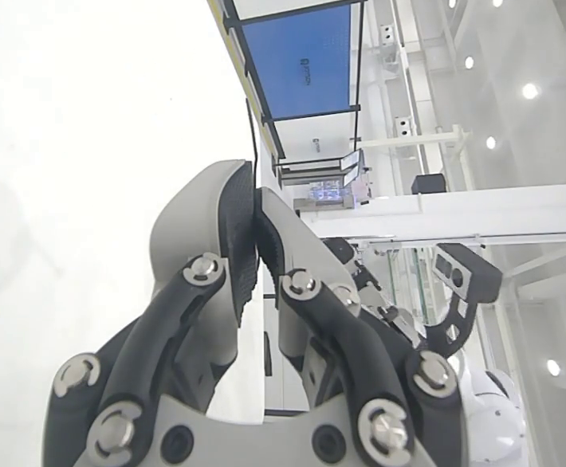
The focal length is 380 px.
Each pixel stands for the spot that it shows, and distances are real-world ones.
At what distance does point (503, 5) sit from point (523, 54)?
0.861m

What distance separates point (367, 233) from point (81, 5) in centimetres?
423.5

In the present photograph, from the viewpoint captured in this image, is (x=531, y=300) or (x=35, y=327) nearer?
(x=35, y=327)

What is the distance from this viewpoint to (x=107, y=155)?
0.793 ft

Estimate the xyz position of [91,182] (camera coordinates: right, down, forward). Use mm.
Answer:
(-128, -34, 224)

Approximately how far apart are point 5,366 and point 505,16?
671.6 centimetres

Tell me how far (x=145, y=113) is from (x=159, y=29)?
10.1 centimetres

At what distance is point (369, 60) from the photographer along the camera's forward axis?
20.352 ft

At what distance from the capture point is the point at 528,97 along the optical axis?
4896mm

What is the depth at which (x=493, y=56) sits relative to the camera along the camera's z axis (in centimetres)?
523.5

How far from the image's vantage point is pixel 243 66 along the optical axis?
2858 millimetres

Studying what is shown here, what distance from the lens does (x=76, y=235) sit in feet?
0.696

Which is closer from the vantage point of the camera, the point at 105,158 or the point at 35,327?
the point at 35,327

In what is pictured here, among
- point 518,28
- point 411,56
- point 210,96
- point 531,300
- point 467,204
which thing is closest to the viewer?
point 210,96

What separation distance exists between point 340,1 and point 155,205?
99.69 inches

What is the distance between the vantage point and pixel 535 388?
549.4cm

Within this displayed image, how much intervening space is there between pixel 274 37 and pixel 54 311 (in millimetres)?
2813

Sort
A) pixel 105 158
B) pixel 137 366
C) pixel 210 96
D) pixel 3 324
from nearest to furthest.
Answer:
pixel 137 366 → pixel 3 324 → pixel 105 158 → pixel 210 96

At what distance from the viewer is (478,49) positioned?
18.187 ft

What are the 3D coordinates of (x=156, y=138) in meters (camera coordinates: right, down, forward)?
(-0.119, -0.090, 0.317)

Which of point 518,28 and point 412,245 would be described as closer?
point 412,245

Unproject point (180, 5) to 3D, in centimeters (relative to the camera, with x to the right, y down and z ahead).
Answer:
(-11.8, -26.3, 37.3)

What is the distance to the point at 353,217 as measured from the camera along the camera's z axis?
4.358 meters
